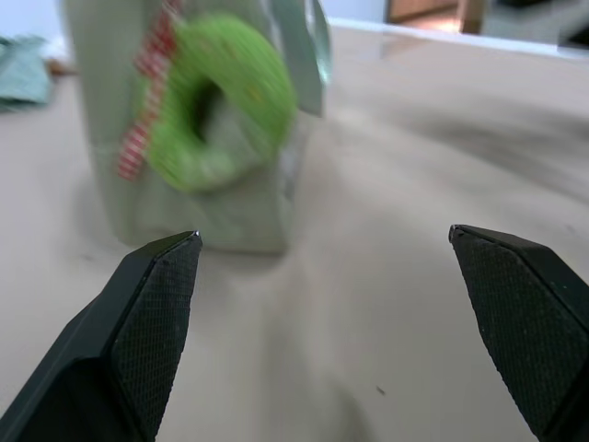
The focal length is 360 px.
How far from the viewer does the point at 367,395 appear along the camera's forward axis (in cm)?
13.9

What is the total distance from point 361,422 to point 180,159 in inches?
4.97

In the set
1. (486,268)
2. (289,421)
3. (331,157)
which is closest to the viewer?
(486,268)

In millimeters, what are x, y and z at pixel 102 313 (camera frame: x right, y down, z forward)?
(-33, 16, 62)

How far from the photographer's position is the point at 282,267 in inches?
7.83

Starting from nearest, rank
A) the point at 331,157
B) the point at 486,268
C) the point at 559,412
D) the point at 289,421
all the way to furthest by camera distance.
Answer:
1. the point at 559,412
2. the point at 486,268
3. the point at 289,421
4. the point at 331,157

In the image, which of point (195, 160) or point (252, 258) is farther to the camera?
point (252, 258)

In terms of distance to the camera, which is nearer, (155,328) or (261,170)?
(155,328)

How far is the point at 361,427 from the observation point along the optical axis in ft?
0.424

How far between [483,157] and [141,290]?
29.6cm

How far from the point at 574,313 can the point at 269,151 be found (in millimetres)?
119

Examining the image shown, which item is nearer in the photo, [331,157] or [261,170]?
[261,170]

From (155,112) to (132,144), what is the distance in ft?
0.062

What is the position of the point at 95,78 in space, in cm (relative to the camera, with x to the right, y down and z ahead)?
(-8.6, -6.1, 15.7)

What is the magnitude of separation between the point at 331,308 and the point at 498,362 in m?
0.100

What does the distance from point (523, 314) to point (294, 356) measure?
0.103 m

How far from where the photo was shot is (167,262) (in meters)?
0.080

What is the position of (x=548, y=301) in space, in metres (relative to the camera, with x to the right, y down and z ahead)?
(0.044, 0.014, 0.063)

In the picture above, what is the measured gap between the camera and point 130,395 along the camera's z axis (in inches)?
2.37

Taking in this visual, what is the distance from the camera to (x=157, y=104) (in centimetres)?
15.2

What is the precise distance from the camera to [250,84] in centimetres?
13.9

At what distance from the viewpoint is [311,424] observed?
0.429 feet

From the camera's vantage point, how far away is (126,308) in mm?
63
